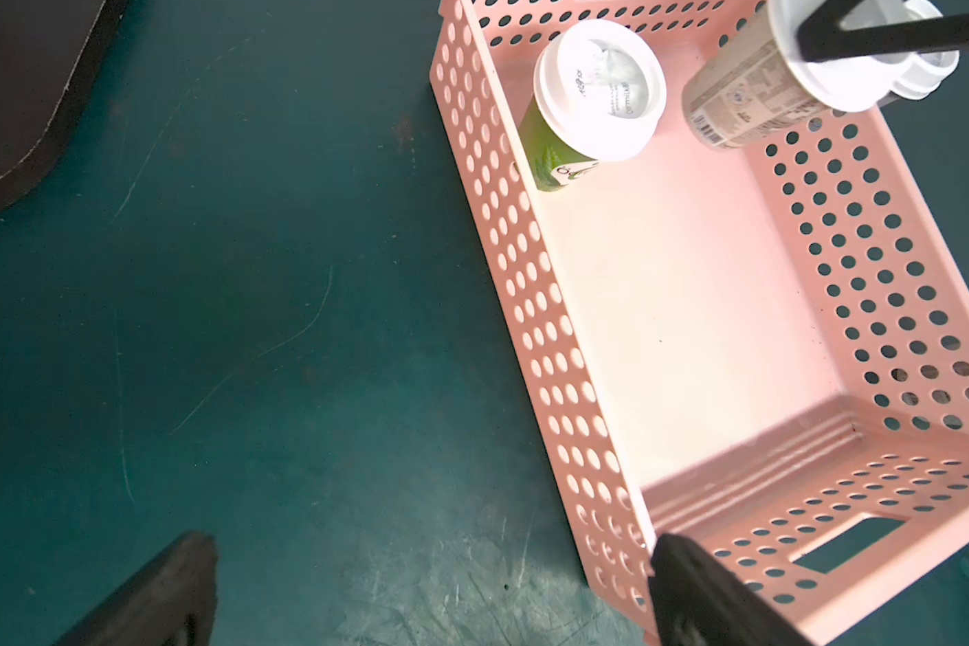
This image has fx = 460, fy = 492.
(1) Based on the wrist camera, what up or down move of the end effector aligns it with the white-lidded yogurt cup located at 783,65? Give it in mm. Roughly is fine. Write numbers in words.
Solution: Eighty-four millimetres up
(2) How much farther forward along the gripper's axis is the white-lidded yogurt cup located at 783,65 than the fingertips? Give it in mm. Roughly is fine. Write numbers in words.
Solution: One hundred fifty-six millimetres
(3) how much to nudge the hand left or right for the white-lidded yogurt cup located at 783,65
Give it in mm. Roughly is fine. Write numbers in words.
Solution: One hundred forty-nine millimetres right
